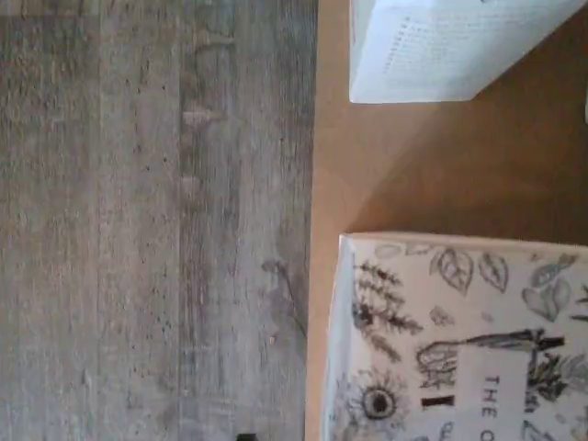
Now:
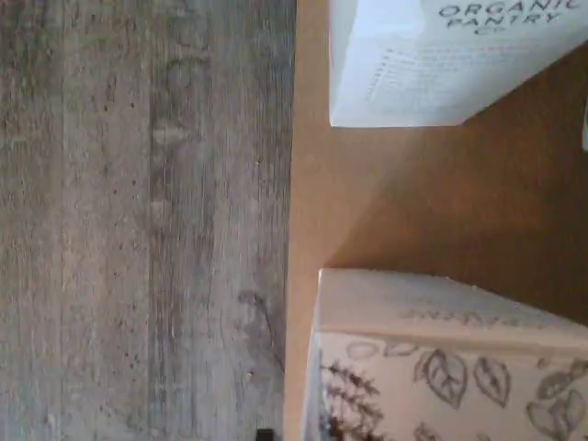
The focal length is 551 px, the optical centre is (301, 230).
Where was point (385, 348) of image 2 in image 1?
[406, 248]
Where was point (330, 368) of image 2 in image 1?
[361, 267]
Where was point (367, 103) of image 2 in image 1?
[385, 75]
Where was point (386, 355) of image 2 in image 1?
[407, 253]
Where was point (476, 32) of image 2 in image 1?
[483, 1]
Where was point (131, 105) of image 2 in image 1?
[163, 87]
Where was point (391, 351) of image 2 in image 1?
[412, 250]
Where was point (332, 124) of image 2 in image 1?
[351, 100]
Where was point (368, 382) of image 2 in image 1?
[393, 276]
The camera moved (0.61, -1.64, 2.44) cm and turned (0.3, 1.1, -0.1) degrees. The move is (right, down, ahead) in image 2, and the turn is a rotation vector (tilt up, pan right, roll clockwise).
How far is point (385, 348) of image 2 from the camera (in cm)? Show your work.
Same point in image 1: (406, 248)
Lens distortion: small
Without the rotation = (406, 248) rotated by (-0.3, -1.1, 0.1) degrees = (395, 251)
Disparity in y = 251 − 348 = -97 px
Pixels from centre = 251 − 230 = 21 px
Depth = (focal length × move down − pixels from centre × move ahead) / disparity = (551 × (-1.64) − 21 × 2.44) / (-97) = (-903.64 − 51.24) / (-97) = -954.88 / (-97) = 9.8 cm
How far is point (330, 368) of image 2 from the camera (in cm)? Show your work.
Same point in image 1: (361, 267)
Lens distortion: small
Without the rotation = (361, 267) rotated by (-0.3, -1.1, 0.1) degrees = (350, 270)
Disparity in y = 270 − 368 = -98 px
Pixels from centre = 270 − 230 = 40 px
Depth = (focal length × move down − pixels from centre × move ahead) / disparity = (551 × (-1.64) − 40 × 2.44) / (-98) = (-903.64 − 97.6) / (-98) = -1001.24 / (-98) = 10.2 cm
